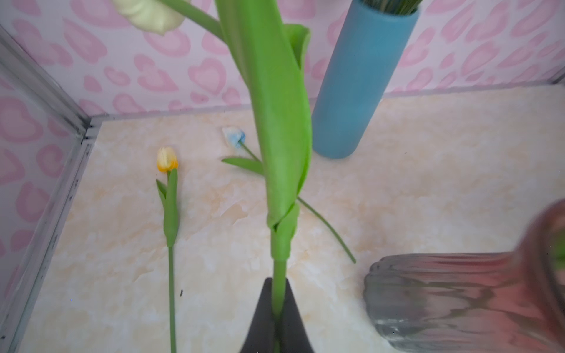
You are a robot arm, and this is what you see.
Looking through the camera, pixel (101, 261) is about 284 mm away.
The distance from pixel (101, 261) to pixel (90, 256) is 20 mm.
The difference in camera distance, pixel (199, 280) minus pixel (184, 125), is -133 mm.
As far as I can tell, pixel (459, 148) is 399 mm from the camera.
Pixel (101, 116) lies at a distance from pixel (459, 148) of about 760 mm.
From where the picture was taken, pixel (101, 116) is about 435 mm away.
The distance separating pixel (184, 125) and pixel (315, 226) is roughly 320 mm.
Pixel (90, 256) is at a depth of 288 mm.
